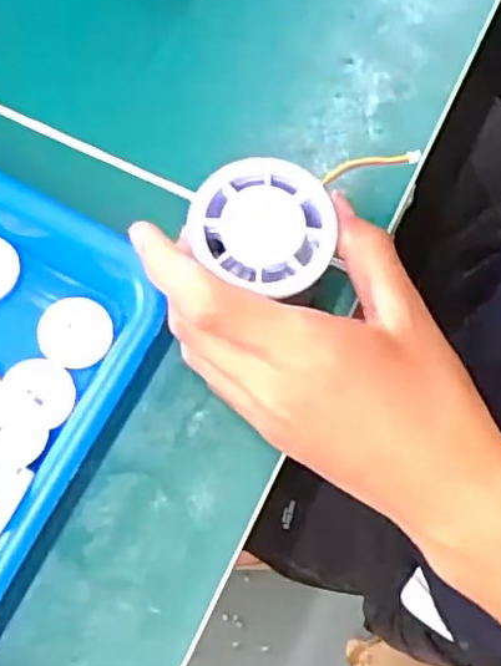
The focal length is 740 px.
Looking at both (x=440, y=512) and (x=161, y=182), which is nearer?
(x=440, y=512)

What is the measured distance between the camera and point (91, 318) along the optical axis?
33.0 cm

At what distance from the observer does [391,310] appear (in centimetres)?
28.0

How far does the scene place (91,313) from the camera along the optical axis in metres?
0.330

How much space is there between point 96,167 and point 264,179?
3.94 inches

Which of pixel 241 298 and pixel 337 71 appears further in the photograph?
pixel 337 71

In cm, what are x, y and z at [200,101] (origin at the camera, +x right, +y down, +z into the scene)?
(-2.5, -11.3, 36.5)

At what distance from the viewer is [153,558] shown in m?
0.309

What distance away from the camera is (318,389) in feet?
0.860

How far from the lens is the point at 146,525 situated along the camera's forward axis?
31.4 centimetres

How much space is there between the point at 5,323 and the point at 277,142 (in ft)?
0.499

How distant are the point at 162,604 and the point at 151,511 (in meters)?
0.039

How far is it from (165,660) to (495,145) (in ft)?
1.362

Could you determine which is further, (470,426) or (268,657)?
(268,657)

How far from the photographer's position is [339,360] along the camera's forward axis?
25.9 centimetres

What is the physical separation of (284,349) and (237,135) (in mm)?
141

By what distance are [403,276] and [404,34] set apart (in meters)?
0.154

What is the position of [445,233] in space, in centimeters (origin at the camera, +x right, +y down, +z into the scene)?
(13.8, -7.1, 52.1)

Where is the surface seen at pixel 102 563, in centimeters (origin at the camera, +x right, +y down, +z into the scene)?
(-6.2, 9.7, 31.0)

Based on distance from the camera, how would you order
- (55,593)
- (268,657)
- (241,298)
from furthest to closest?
1. (268,657)
2. (55,593)
3. (241,298)

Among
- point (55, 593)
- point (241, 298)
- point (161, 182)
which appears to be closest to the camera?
point (241, 298)

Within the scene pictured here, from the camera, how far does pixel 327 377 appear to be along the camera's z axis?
0.259 m

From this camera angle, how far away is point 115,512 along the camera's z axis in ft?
1.035
